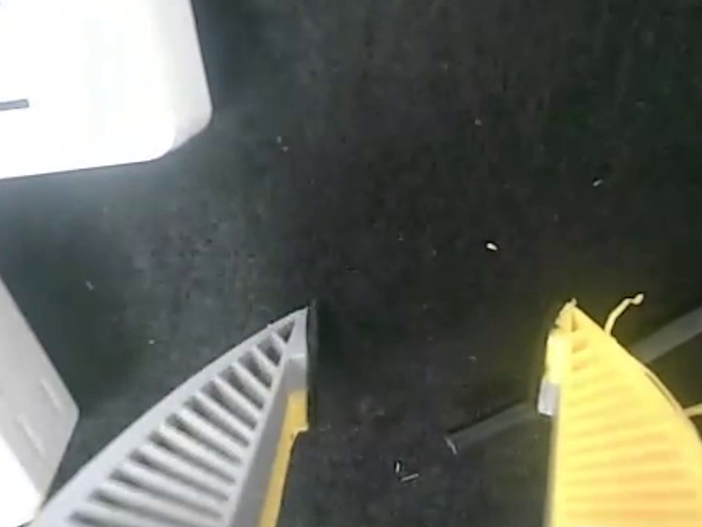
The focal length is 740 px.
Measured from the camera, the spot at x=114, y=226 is 120 mm away.
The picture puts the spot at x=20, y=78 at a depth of 91 mm.
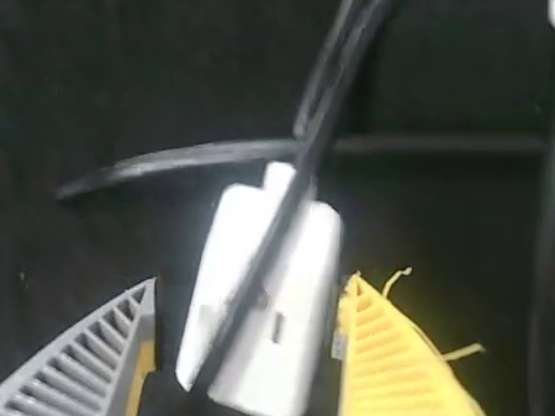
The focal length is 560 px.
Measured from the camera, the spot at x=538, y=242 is 131 mm away.
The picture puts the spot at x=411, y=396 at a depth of 93 mm.
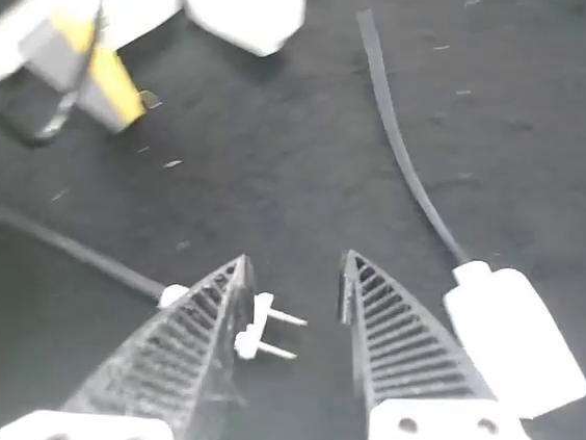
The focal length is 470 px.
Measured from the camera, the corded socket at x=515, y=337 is 177 mm away.
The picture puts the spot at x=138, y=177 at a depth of 201 mm.
